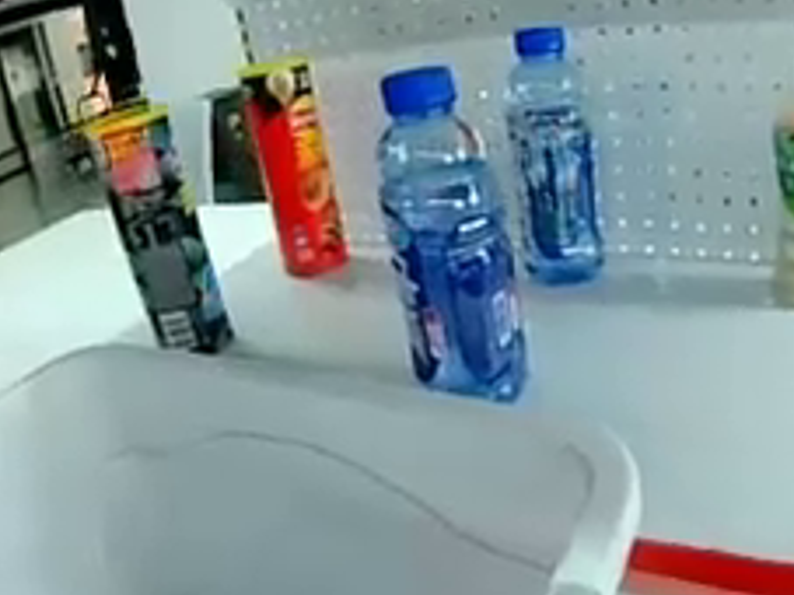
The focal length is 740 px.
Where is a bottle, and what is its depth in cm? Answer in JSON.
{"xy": [442, 211], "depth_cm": 39.2}
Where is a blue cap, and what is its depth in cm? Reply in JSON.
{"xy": [410, 89], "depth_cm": 37.7}
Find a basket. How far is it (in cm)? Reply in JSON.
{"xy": [355, 579], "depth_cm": 42.8}
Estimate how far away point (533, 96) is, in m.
0.542
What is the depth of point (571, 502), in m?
0.308
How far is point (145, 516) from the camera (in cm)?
51.7
